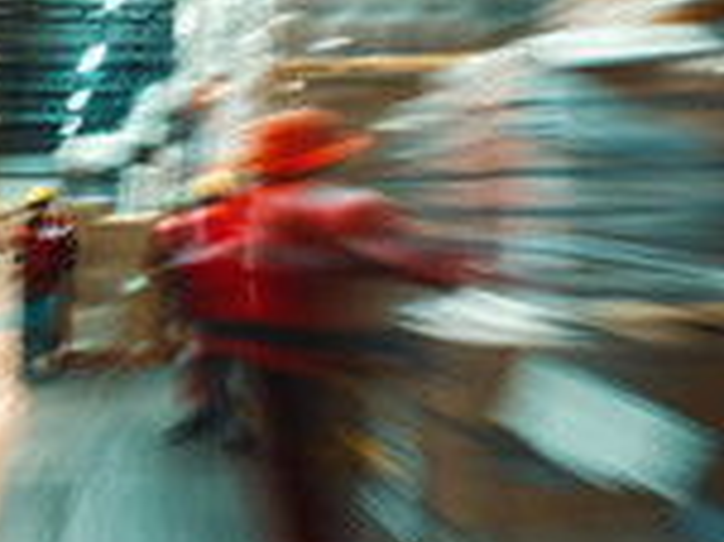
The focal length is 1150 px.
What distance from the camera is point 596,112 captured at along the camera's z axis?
304 cm

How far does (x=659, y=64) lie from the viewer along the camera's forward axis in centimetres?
305

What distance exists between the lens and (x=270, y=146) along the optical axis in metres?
3.49

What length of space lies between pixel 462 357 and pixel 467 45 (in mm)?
3143

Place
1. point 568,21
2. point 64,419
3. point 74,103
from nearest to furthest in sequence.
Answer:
point 568,21 → point 64,419 → point 74,103

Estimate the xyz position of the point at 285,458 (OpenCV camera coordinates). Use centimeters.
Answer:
(-26, 58, 359)

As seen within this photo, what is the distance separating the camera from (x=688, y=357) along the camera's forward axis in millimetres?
3091

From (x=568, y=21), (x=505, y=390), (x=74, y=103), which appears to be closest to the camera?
(x=505, y=390)

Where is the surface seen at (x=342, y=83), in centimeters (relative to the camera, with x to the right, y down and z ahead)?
(-14, -92, 584)

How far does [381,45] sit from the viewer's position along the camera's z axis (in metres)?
5.91

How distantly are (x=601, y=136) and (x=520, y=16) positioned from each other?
311 cm

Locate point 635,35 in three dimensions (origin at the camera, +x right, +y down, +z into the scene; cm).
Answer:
(63, -57, 305)

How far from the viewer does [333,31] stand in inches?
231

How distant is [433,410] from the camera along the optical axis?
324 centimetres

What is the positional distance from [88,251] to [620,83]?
311 inches

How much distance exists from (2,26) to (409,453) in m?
20.4

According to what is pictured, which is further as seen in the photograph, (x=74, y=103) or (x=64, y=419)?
(x=74, y=103)

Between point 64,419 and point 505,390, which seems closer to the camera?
point 505,390

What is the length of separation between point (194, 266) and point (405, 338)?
0.88 metres

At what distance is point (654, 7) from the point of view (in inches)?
125

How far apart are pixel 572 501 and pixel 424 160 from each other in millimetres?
1406

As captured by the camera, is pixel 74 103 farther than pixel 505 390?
Yes

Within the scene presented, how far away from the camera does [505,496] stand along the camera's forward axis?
3.07 m
